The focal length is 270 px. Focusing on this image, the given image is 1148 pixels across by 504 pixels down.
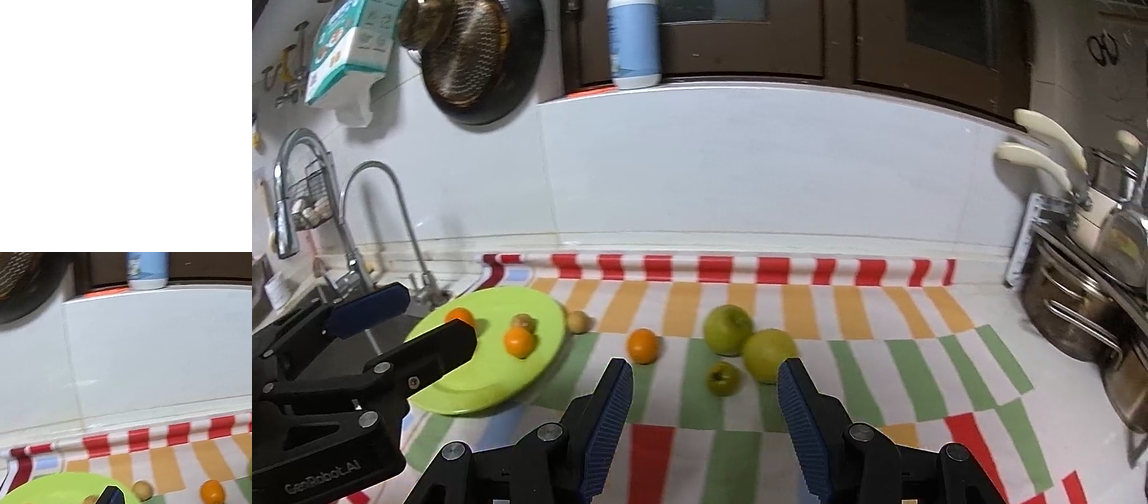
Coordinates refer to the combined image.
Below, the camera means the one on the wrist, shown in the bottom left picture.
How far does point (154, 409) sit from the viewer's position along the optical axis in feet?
1.452

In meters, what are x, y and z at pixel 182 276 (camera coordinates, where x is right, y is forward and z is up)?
(0.088, 0.441, 0.179)

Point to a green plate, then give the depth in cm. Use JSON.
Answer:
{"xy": [54, 495], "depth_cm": 34.4}

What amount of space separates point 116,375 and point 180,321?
127 millimetres

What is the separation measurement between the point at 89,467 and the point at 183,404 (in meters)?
0.187

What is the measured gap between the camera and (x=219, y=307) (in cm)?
39.1

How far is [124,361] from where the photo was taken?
1.365 feet

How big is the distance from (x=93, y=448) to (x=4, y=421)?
0.169 meters

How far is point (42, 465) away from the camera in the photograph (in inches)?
17.22

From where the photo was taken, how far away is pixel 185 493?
0.323 metres

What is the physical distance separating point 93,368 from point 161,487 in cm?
20.4

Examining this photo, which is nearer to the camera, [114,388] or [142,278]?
[142,278]

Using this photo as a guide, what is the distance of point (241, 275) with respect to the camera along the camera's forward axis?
0.440 metres

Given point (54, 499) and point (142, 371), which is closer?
point (54, 499)

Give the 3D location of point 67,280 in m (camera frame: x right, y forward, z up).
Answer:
(-0.098, 0.397, 0.152)

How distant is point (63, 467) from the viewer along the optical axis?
425mm

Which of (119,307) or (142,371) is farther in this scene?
(142,371)

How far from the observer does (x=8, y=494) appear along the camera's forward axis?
33.7cm
